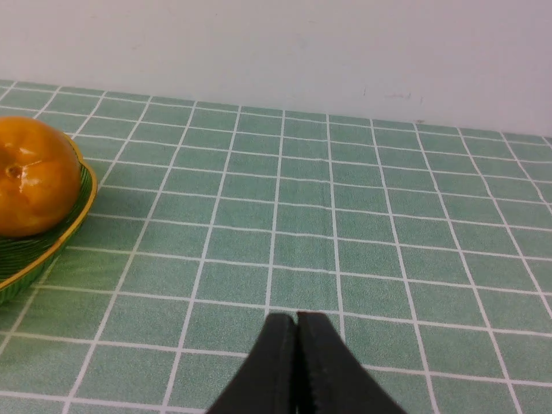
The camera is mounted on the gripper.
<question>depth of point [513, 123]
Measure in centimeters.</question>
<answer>59.2 centimeters</answer>
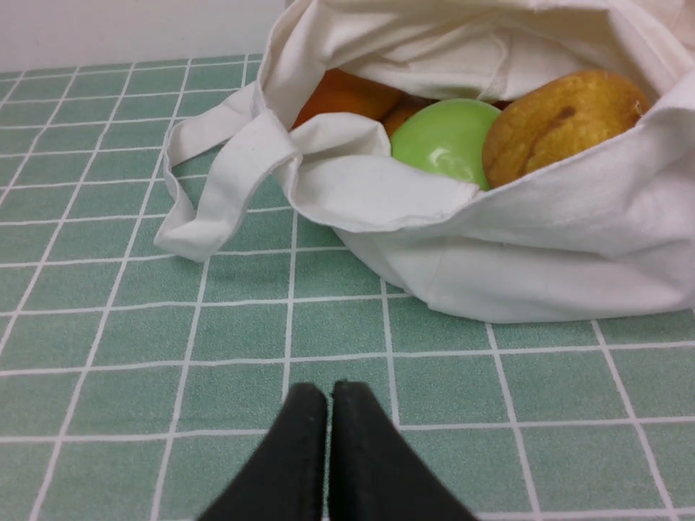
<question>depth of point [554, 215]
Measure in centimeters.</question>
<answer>23.4 centimeters</answer>
